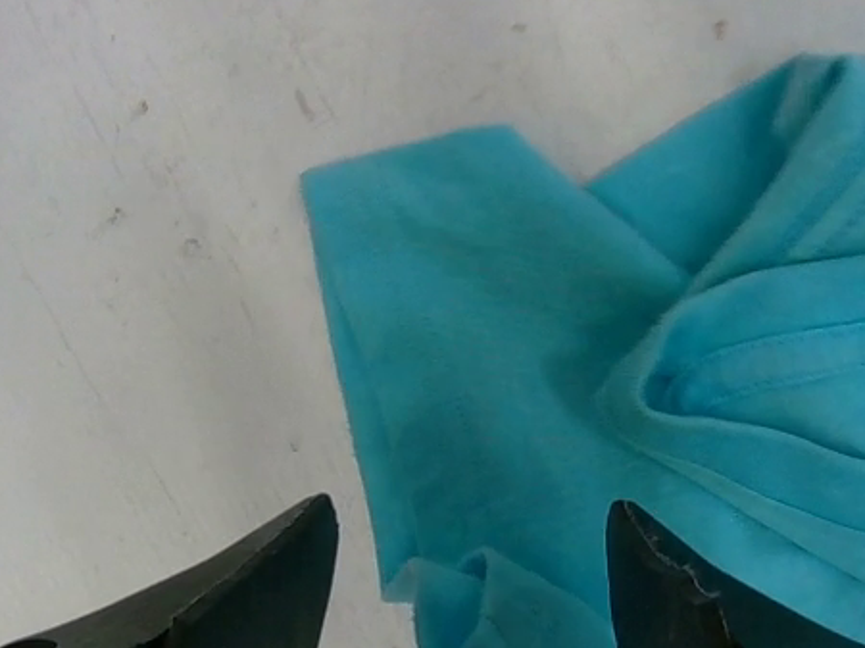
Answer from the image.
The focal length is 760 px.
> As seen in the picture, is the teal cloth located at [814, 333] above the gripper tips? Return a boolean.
true
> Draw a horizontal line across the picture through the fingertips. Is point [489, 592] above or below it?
below
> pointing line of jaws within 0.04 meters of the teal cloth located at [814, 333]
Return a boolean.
false
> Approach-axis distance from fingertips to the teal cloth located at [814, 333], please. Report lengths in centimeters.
approx. 2.4 centimeters
